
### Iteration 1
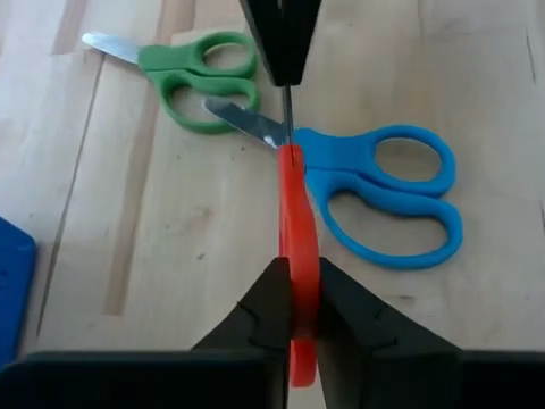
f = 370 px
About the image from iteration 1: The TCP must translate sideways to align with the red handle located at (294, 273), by 0.3 centimeters to the left.

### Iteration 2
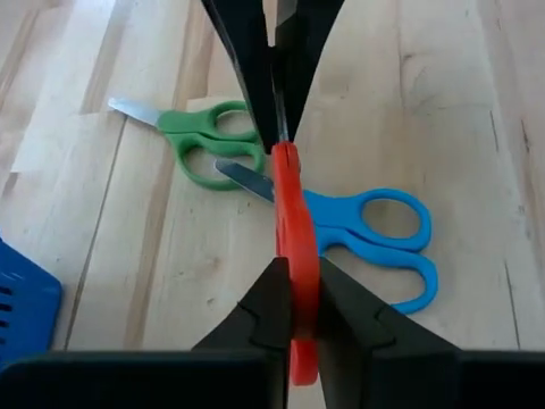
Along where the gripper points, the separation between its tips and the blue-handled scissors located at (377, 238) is 5.4 centimeters.
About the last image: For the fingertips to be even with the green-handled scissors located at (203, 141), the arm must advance 11.9 centimeters.
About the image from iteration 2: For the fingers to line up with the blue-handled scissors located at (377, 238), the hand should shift 3.9 centimeters to the right.
